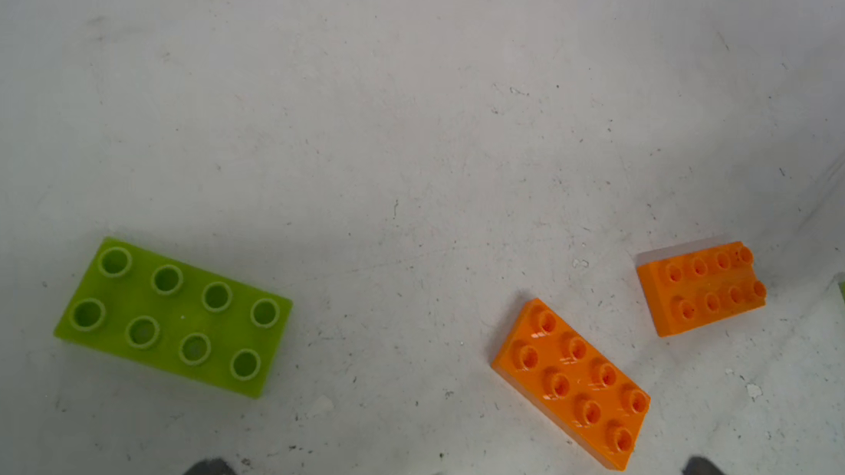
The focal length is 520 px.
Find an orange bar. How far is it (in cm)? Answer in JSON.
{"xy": [551, 365], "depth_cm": 20.2}
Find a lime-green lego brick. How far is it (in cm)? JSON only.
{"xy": [157, 308], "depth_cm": 16.3}
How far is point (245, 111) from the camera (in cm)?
20.4
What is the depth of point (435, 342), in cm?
20.0
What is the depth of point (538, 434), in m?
0.20
